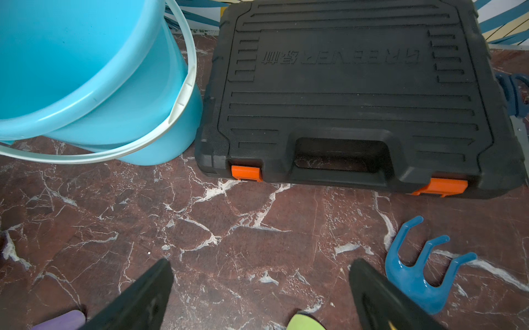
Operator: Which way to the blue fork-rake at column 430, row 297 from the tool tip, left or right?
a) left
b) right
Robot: b) right
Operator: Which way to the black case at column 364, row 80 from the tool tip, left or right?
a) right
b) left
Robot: a) right
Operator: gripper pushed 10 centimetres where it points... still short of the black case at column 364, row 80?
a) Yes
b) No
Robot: a) Yes
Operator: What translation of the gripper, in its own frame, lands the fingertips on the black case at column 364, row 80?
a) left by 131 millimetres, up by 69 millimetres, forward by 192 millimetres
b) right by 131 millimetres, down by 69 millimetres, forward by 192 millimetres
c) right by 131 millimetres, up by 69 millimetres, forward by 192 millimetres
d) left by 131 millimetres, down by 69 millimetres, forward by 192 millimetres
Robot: c) right by 131 millimetres, up by 69 millimetres, forward by 192 millimetres
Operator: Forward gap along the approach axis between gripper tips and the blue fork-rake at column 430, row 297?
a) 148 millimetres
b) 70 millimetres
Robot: b) 70 millimetres
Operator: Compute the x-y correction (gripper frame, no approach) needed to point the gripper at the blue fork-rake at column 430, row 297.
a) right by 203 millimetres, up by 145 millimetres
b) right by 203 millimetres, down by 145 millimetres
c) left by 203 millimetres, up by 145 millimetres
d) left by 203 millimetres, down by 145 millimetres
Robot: b) right by 203 millimetres, down by 145 millimetres
